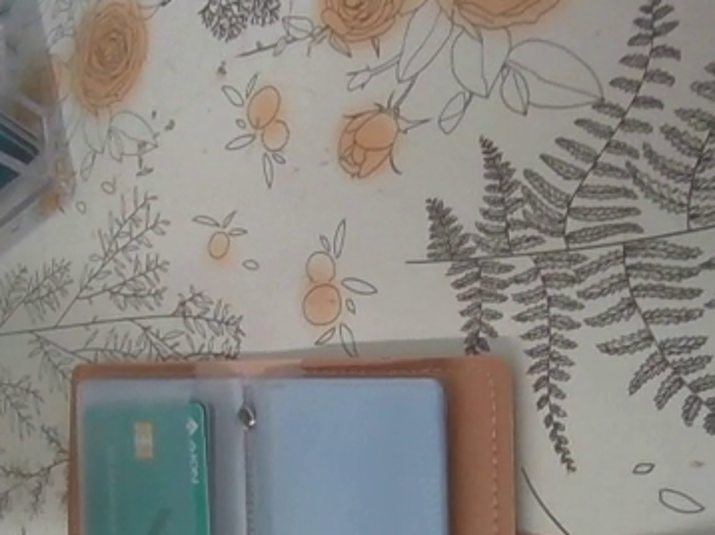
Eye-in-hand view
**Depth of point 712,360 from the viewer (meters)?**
About 0.156 m

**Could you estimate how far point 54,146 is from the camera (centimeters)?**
About 27.9 cm

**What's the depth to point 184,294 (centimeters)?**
About 24.3 cm

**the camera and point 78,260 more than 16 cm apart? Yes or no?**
Yes

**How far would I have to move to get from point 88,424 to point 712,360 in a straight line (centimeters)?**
About 18.4 cm

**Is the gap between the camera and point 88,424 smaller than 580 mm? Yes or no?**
Yes

